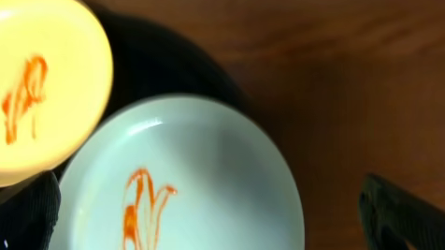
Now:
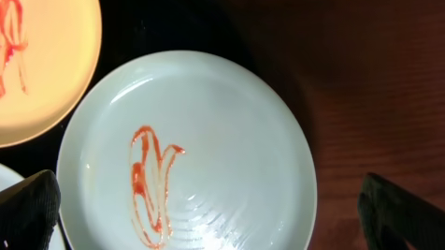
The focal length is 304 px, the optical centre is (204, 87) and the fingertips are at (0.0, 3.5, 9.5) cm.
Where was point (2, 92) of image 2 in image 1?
[13, 138]
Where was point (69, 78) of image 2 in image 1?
[75, 127]
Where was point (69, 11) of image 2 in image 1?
[86, 70]
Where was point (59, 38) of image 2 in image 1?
[73, 93]
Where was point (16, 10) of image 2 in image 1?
[41, 69]
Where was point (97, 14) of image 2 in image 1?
[109, 71]
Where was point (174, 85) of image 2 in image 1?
[173, 130]
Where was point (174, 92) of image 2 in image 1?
[172, 136]
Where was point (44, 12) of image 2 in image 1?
[64, 71]
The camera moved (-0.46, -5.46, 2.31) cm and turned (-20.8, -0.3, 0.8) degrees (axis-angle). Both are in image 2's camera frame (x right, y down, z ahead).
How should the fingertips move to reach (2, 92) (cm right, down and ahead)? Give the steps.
Same point in image 1: (13, 138)
Lens distortion: small
With the camera's turn undone = (13, 138) rotated by (20.8, 0.3, -0.8) degrees = (14, 29)
Parallax in y = 29 − 92 = -63 px
Pixels from centre = 29 − 87 = -58 px
Depth = (focal length × move down − pixels from centre × move ahead) / parallax = (304 × (-5.46) − (-58) × 2.31) / (-63) = (-1659.84 − (-133.98)) / (-63) = -1525.86 / (-63) = 24.2 cm
Right of the camera ≈ -16.3 cm
Down from the camera ≈ 0.4 cm
Offset = (right, down, depth) − fingertips = (-16.3, 0.4, 24.2) − (0.0, 3.5, 9.5) = (-16.3, -3.1, 14.7) cm
Between the fingers? no
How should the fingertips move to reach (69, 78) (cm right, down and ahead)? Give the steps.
Same point in image 1: (75, 127)
Lens distortion: small
With the camera's turn undone = (75, 127) rotated by (20.8, 0.3, -0.8) degrees = (74, 17)
Parallax in y = 17 − 78 = -61 px
Pixels from centre = 17 − 87 = -70 px
Depth = (focal length × move down − pixels from centre × move ahead) / parallax = (304 × (-5.46) − (-70) × 2.31) / (-61) = (-1659.84 − (-161.7)) / (-61) = -1498.14 / (-61) = 24.6 cm
Right of the camera = (x − centre x) × depth / focal length = (69 − 204) × 24.6 / 304 = -10.9 cm
Down from the camera = (y − centre y) × depth / focal length = (78 − 87) × 24.6 / 304 = -0.7 cm
Offset = (right, down, depth) − fingertips = (-10.9, -0.7, 24.6) − (0.0, 3.5, 9.5) = (-10.9, -4.2, 15.1) cm
Between the fingers? no
